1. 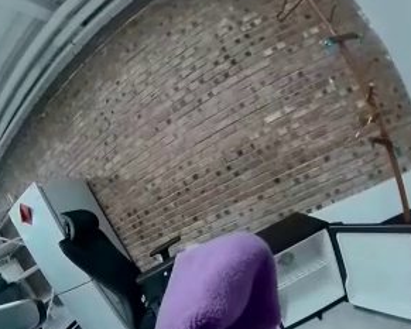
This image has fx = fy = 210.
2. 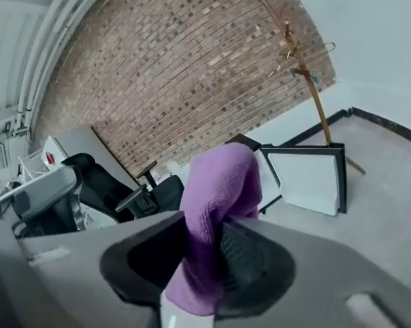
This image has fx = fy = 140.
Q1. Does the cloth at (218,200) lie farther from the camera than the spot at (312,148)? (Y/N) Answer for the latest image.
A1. N

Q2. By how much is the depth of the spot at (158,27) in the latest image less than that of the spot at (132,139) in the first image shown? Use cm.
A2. 85

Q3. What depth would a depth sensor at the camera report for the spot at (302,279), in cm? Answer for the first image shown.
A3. 92

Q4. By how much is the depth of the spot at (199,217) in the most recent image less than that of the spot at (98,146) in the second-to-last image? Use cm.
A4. 167

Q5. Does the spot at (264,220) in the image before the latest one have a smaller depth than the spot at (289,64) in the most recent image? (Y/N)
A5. N

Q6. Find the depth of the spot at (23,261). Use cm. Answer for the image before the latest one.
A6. 208

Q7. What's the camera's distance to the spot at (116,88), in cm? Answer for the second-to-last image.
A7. 169

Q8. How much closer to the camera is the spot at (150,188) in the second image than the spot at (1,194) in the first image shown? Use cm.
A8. 32

